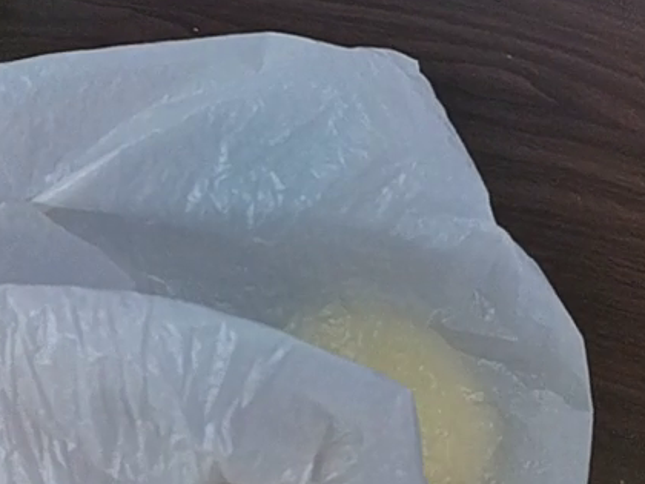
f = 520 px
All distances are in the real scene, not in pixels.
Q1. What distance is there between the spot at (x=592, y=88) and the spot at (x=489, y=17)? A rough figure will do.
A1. about 7 cm

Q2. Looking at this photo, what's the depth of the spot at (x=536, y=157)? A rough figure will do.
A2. about 23 cm

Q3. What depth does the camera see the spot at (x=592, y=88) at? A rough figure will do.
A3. about 25 cm

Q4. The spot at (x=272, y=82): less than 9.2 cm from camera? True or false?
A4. false

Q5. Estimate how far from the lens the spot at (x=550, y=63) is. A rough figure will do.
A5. about 25 cm

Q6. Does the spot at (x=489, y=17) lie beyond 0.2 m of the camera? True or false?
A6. true

